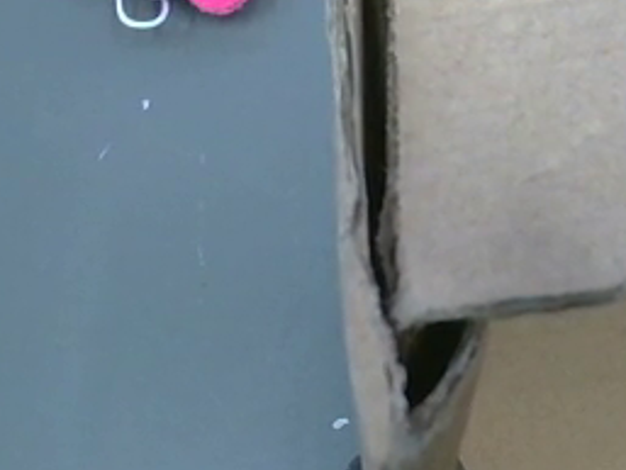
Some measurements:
In this image, the depth of the spot at pixel 40,222 is roughly 0.266m.
Looking through the camera, the spot at pixel 176,13 is about 0.286m away.
Of the spot at pixel 179,3 and the spot at pixel 624,6, the camera is closer to the spot at pixel 624,6.
From the spot at pixel 40,222 to the spot at pixel 54,193 it is 0.009m.
Relative to the spot at pixel 451,232, the spot at pixel 54,193 is further back by 0.203m.
The estimated depth of the spot at pixel 45,140 from the camera is 0.276m.
